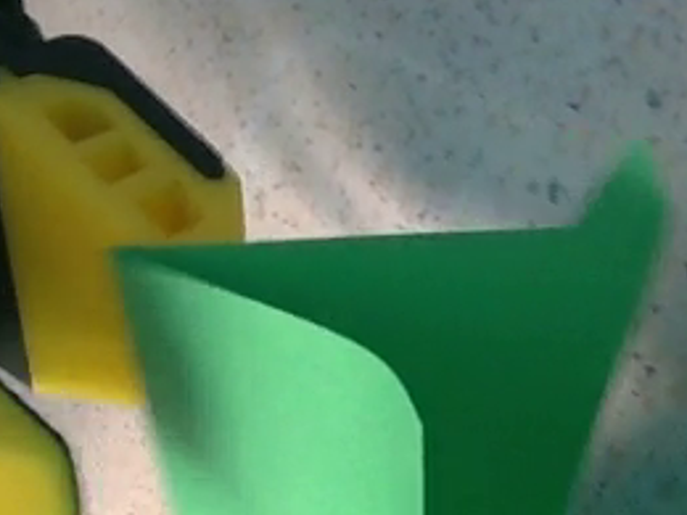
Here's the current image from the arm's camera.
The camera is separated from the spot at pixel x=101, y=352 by 17 cm.
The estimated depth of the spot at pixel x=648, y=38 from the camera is 18 cm.
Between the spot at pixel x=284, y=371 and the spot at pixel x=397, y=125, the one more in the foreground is the spot at pixel x=284, y=371.
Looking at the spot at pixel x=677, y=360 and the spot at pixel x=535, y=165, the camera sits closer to the spot at pixel x=677, y=360.
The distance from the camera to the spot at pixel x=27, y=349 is 19 cm.
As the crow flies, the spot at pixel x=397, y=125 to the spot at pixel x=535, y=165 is 5 cm.
